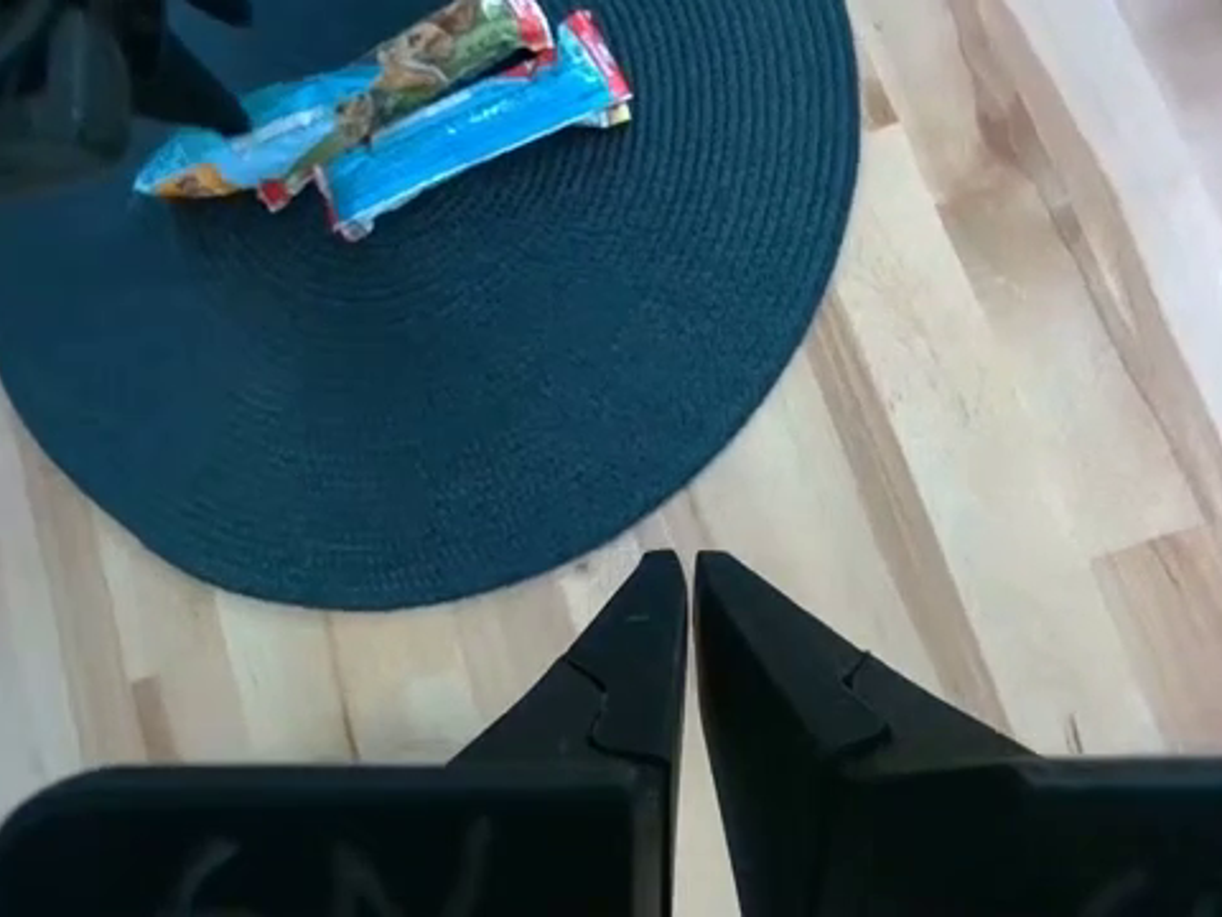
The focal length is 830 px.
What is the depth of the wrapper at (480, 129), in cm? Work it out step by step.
Real size ~ 12.1 cm
Opposite edges: (329, 210), (611, 61)
Size in the image = sqrt((611 - 329)**2 + (210 - 61)**2) = 319 px
Depth = focal length * real size / size in the image = 830 * 12.1 / 319 = 31.5 cm
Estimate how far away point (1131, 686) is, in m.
0.27
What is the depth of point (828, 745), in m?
0.06
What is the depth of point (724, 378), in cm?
30.2
